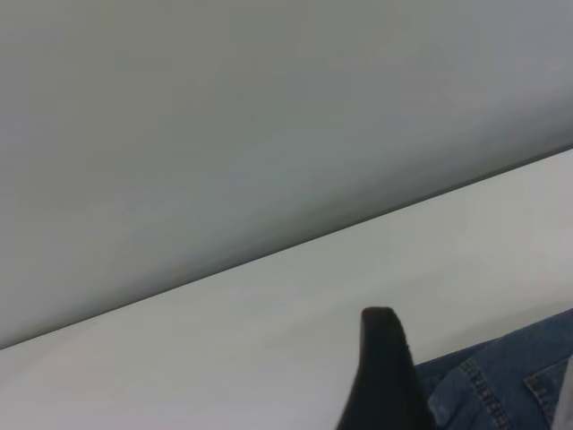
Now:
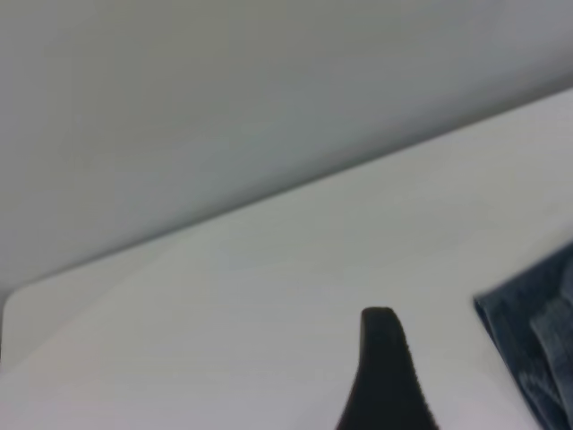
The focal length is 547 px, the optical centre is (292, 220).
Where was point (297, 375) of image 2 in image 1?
out of view
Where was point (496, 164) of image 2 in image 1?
[409, 240]
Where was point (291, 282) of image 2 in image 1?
[161, 385]
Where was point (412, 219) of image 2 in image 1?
[311, 306]
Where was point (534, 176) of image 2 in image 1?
[451, 258]
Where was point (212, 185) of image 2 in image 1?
[74, 257]
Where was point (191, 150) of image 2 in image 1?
[37, 218]
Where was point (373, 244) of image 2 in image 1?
[264, 336]
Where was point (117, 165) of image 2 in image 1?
out of view
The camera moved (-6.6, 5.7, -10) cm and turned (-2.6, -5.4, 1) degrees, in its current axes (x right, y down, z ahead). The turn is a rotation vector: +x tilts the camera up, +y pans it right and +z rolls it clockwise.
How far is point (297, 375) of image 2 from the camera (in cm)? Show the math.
Same point in image 1: out of view, so can't triangulate
Depth ≈ 52.9 cm
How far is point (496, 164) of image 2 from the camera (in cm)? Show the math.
Same point in image 1: (409, 240)
Lens distortion: small
Without the rotation = (409, 240) rotated by (2.6, 5.4, -1) degrees = (464, 213)
Disparity in y = 213 - 164 = 49 px
Pixels from centre = 213 - 220 = -7 px
Depth = (focal length × move down - pixels from centre × move ahead) / disparity = (547 × 5.7 - (-7) × (-10)) / 49 = (3117.9 - 70) / 49 = 3047.9 / 49 = 62.2 cm
